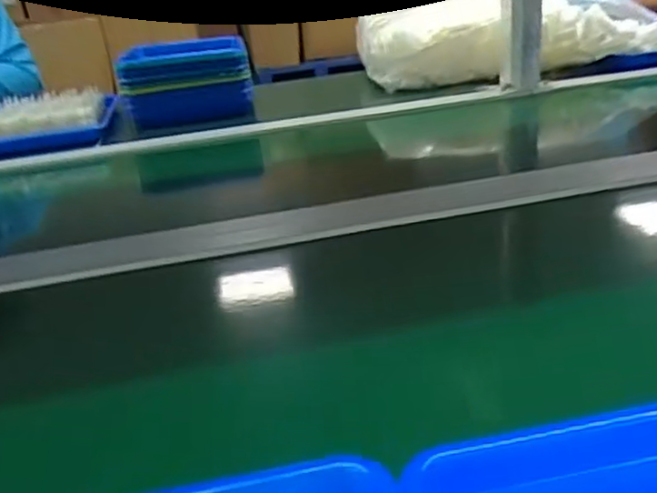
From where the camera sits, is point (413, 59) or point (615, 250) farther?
point (615, 250)

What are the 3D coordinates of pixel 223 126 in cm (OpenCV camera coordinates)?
(-21.0, -23.8, 136.2)

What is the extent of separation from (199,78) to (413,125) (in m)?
0.426

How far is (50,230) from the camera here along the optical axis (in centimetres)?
185.4

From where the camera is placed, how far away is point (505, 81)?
49.89 inches

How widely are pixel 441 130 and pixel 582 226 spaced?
1.290 ft

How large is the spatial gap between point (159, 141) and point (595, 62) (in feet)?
2.752

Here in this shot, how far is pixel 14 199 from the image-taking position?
5.494 feet

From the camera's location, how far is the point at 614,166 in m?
1.501

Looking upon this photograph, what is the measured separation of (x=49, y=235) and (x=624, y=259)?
4.776ft

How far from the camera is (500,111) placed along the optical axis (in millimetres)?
1296

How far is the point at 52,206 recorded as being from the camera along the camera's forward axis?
1820mm

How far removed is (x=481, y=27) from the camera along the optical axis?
128.4cm

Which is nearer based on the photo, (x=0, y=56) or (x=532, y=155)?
(x=532, y=155)

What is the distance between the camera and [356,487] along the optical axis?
15.36 inches

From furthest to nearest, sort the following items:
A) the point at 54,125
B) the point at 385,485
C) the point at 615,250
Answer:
1. the point at 615,250
2. the point at 54,125
3. the point at 385,485

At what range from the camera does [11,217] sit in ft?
5.520

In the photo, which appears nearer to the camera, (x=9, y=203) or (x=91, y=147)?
(x=91, y=147)

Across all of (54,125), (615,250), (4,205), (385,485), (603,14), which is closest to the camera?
(385,485)

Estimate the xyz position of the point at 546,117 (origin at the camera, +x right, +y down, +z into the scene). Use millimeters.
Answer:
(428, -252, 1348)

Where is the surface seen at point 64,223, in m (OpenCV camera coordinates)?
(-0.729, -0.064, 1.887)

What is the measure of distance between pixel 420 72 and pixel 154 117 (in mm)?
518

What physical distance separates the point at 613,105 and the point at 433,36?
1.307 ft
